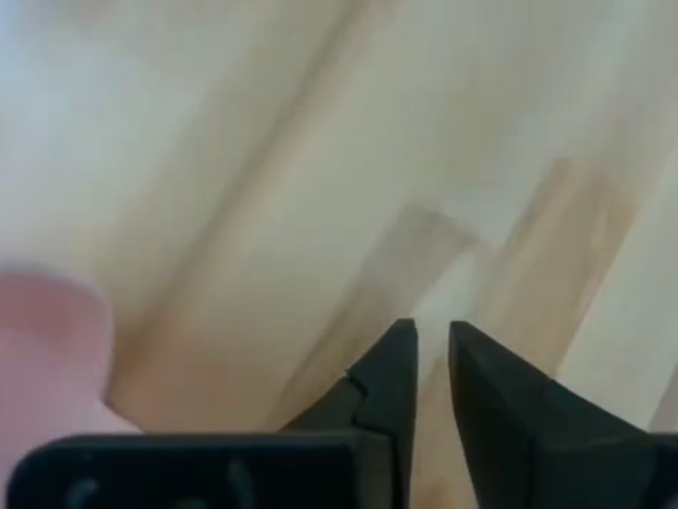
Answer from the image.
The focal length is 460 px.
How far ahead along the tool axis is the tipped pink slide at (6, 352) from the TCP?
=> 42 mm.
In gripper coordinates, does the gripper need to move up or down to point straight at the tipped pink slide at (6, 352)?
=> Down.
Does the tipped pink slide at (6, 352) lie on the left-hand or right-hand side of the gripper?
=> Left.
